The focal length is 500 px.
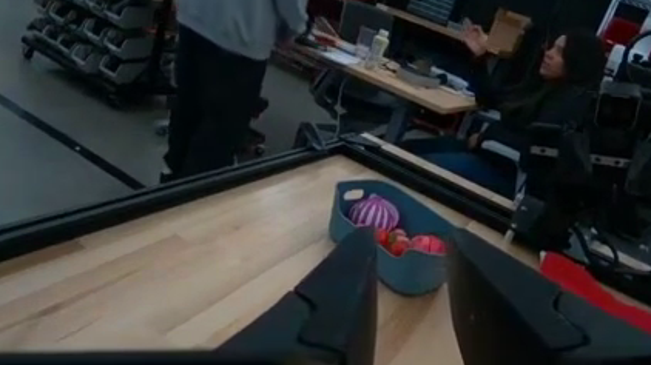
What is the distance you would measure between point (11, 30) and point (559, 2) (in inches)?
163.42

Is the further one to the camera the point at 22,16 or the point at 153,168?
the point at 22,16

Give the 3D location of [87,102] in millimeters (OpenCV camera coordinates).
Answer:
(-1281, -436, 2797)

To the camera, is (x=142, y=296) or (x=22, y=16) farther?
(x=22, y=16)

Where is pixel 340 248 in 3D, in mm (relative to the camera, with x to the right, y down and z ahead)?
(3, 12, 94)

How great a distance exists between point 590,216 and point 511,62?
11.067 ft

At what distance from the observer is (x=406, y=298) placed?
51.1 cm

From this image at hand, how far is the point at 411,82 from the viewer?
2.255 meters

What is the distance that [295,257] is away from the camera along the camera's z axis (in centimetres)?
51.8

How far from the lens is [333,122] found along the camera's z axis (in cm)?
346.7

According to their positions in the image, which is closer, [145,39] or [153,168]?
[153,168]

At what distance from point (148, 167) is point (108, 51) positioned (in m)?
0.976

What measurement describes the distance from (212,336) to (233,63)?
125.3 cm

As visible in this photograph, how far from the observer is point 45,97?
2.681 metres

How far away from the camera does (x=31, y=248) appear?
0.413 metres

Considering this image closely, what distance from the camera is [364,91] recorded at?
10.168ft

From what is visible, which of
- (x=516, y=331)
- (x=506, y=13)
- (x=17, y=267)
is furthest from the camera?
(x=506, y=13)

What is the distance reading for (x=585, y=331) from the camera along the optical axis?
6.0 centimetres

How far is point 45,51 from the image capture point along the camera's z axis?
2.987 meters

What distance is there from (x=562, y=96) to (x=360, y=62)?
898 millimetres

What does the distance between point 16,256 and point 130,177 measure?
191.4cm

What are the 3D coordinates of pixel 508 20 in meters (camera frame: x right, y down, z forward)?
(1.435, -1.270, 3.770)

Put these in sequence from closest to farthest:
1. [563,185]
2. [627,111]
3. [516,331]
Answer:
1. [516,331]
2. [627,111]
3. [563,185]
